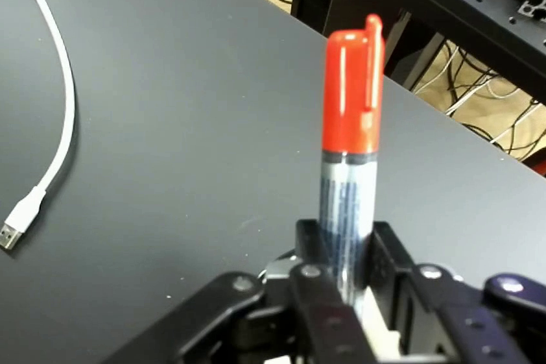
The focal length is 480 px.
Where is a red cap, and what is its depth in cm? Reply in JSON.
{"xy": [354, 65], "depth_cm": 14.2}
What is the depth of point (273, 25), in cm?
35.1
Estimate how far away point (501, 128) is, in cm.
122.2
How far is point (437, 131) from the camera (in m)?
0.328
